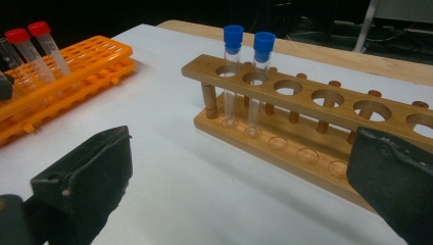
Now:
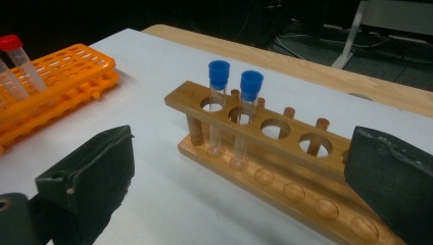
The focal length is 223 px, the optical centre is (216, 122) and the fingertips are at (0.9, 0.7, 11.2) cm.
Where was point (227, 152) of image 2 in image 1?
[241, 124]
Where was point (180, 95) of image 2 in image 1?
[196, 65]
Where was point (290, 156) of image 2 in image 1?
[303, 109]
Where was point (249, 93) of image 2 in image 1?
[263, 53]
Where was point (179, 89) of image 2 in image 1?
[194, 61]
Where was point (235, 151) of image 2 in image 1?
[249, 123]
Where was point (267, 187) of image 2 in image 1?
[280, 152]
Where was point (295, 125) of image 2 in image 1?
[307, 83]
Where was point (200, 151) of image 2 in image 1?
[215, 123]
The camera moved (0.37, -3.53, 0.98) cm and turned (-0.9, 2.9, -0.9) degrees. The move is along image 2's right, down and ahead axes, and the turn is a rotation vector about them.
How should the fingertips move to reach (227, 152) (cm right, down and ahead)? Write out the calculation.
Match in image 1: (241, 124)
Lens distortion: small
Corrected for the turn = (241, 124) rotated by (0.9, -2.9, 0.9) degrees = (230, 121)
Disparity in y = 121 - 152 = -31 px
Pixels from centre = 121 - 122 = -1 px
Depth = (focal length × move down - pixels from centre × move ahead) / disparity = (223 × (-3.53) - (-1) × 0.98) / (-31) = (-787.19 - (-0.98)) / (-31) = -786.21 / (-31) = 25.4 cm
Right of the camera = (x - centre x) × depth / focal length = (227 - 216) × 25.4 / 223 = 1.3 cm
Down from the camera = (y - centre y) × depth / focal length = (152 - 122) × 25.4 / 223 = 3.4 cm
Offset = (right, down, depth) - fingertips = (1.3, 3.4, 25.4) - (0.9, 0.7, 11.2) = (0.4, 2.7, 14.2) cm
Between the fingers? no
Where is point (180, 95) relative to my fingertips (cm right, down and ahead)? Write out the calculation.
Match in image 1: (196, 65)
Lens distortion: small
Corrected for the turn = (196, 65) rotated by (0.9, -2.9, 0.9) degrees = (185, 61)
Disparity in y = 61 - 95 = -34 px
Pixels from centre = 61 - 122 = -61 px
Depth = (focal length × move down - pixels from centre × move ahead) / disparity = (223 × (-3.53) - (-61) × 0.98) / (-34) = (-787.19 - (-59.78)) / (-34) = -727.41 / (-34) = 21.4 cm
Right of the camera = (x - centre x) × depth / focal length = (180 - 216) × 21.4 / 223 = -3.5 cm
Down from the camera = (y - centre y) × depth / focal length = (95 - 122) × 21.4 / 223 = -2.6 cm
Offset = (right, down, depth) - fingertips = (-3.5, -2.6, 21.4) - (0.9, 0.7, 11.2) = (-4.4, -3.3, 10.2) cm
Between the fingers? no
